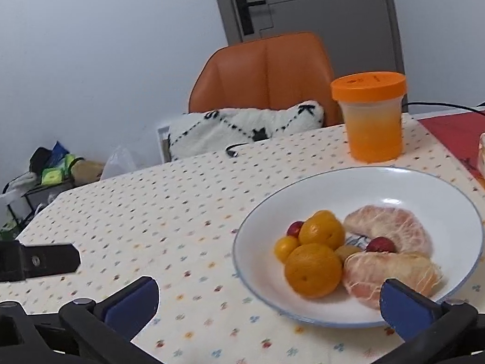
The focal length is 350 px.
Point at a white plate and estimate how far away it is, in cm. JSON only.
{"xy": [452, 222], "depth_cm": 26.7}
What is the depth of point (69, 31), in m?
1.535
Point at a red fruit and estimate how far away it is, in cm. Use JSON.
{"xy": [379, 245], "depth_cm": 26.1}
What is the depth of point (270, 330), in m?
0.249
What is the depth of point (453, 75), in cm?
118.6
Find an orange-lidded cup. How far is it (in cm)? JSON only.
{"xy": [369, 99], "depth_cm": 40.1}
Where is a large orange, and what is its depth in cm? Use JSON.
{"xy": [313, 270], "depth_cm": 24.4}
